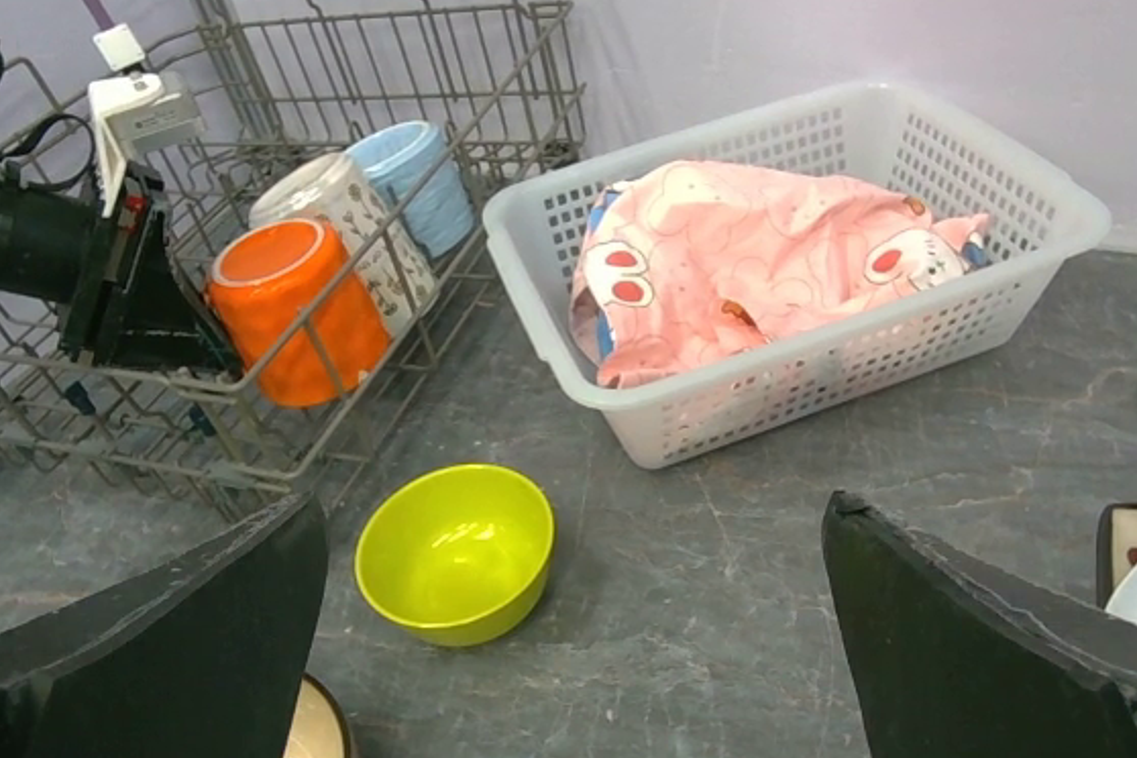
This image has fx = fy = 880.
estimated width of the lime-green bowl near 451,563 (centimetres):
10.9
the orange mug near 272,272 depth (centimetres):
49.7
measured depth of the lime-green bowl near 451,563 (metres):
0.534
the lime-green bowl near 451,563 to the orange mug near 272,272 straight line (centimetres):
19.9
